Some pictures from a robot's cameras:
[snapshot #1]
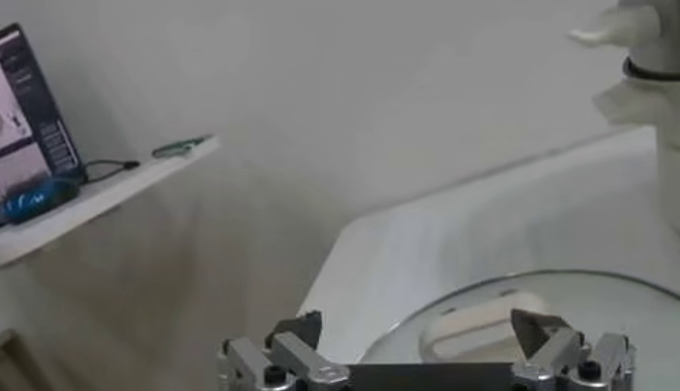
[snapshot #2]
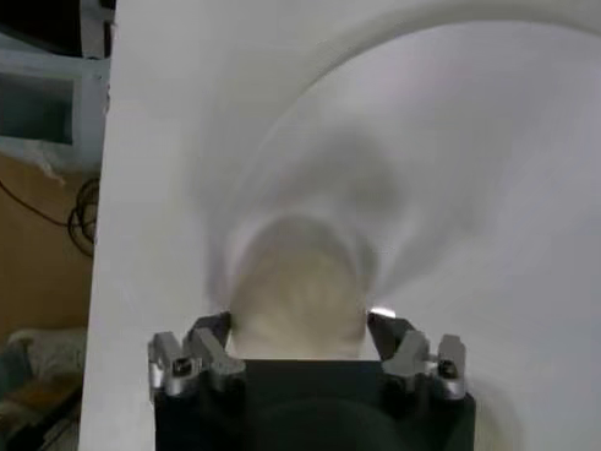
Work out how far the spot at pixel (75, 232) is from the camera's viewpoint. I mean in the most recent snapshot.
99.7 cm

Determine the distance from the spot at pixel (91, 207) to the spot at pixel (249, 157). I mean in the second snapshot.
88.7 cm

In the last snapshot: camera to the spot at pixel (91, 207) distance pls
99.4 cm

